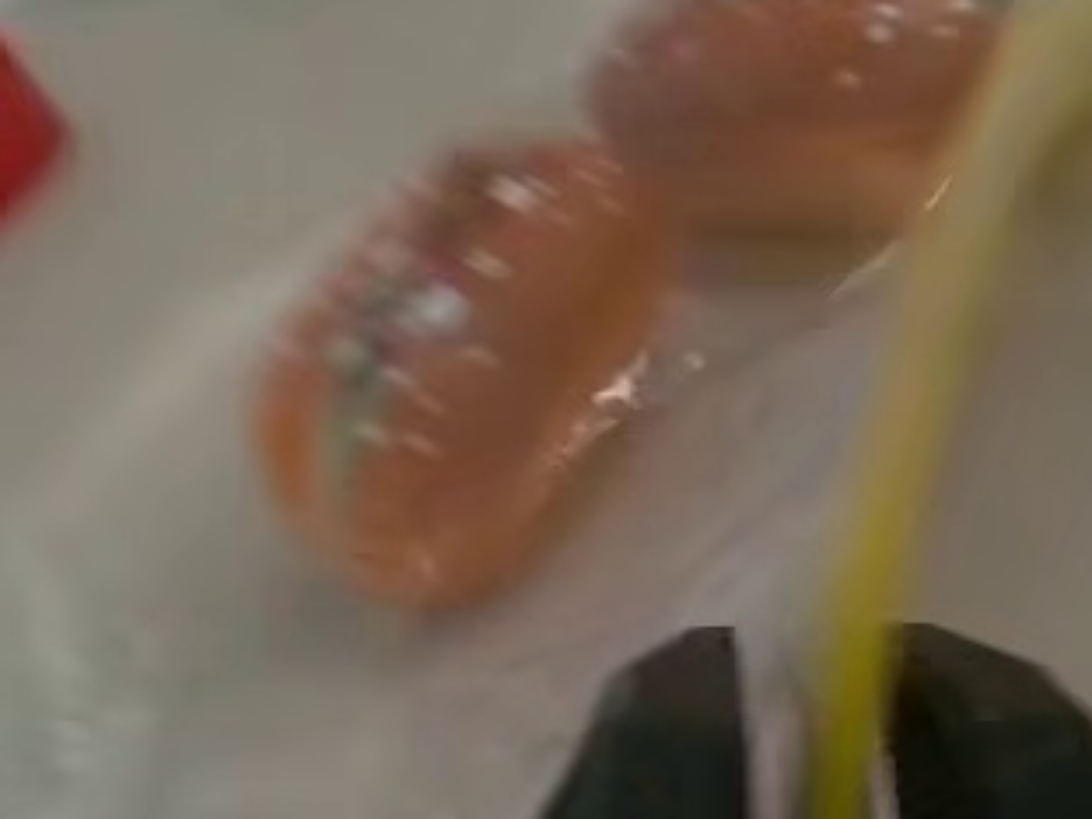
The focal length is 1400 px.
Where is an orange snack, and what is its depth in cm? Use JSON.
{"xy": [442, 386], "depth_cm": 18.9}
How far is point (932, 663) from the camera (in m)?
0.086
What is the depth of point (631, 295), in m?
0.209
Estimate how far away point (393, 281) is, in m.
0.197
